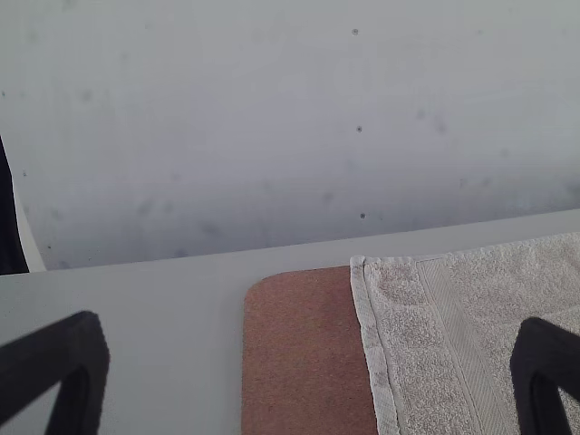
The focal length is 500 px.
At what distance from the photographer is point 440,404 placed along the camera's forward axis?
12.50 inches

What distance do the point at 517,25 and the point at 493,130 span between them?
0.18 metres

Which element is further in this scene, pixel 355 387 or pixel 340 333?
pixel 340 333

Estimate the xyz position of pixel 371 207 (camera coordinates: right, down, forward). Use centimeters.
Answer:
(9.5, -3.0, 80.9)

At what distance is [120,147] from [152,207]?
0.380ft

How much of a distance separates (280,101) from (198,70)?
12.9 cm

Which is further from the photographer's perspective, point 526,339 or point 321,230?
point 321,230

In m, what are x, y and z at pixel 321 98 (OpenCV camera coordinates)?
(0.012, -0.184, 0.703)

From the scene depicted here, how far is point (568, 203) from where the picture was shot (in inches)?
32.98

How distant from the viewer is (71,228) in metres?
0.78

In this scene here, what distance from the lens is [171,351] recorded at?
1.263ft

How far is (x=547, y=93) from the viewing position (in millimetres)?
717

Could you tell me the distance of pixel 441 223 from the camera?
836 mm

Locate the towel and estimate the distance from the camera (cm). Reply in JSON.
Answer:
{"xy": [408, 336], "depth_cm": 37.6}

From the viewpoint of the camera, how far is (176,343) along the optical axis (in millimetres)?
392

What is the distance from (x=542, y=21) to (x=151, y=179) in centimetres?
67.2

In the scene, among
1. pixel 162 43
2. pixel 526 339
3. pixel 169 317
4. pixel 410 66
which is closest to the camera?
pixel 526 339

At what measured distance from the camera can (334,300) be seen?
42.2 centimetres
